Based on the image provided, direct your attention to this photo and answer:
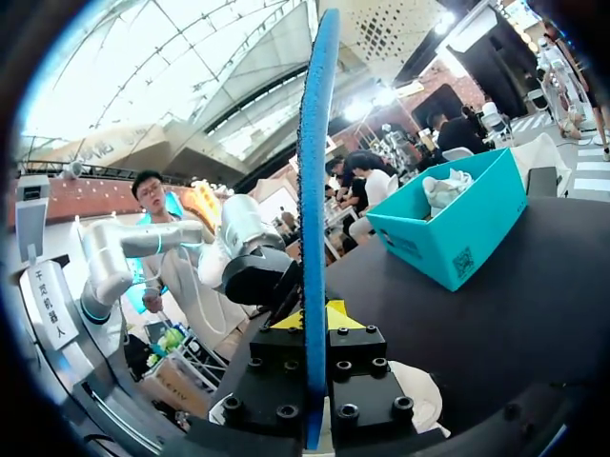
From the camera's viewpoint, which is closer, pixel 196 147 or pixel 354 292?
pixel 354 292

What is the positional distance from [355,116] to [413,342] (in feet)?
23.148

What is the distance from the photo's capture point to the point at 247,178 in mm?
6904

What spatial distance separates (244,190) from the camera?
6.976 meters

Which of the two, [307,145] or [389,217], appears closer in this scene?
[307,145]

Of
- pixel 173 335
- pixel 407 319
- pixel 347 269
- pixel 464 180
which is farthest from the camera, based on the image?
pixel 173 335

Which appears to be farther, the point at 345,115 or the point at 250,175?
the point at 250,175

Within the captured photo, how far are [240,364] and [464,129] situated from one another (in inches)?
85.86

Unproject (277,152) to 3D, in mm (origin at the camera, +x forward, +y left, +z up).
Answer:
(6859, 1517, 3004)

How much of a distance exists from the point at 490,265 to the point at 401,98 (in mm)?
6637

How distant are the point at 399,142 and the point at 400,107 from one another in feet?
6.730

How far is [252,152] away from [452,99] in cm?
705.3

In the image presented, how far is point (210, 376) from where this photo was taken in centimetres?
143.6

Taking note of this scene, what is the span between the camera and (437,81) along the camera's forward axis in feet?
13.224

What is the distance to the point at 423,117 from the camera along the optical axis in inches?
184.04

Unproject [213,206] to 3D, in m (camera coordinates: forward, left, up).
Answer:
(4.666, 2.722, 0.732)

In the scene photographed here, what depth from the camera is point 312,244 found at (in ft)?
0.195

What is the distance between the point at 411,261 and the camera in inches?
16.86

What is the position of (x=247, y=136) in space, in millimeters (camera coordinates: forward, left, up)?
(5881, 2413, 3292)

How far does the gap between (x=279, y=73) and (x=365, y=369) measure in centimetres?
657.8

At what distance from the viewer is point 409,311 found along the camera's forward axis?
0.322 metres

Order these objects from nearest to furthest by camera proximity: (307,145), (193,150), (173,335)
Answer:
(307,145), (173,335), (193,150)

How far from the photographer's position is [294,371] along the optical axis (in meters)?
0.063
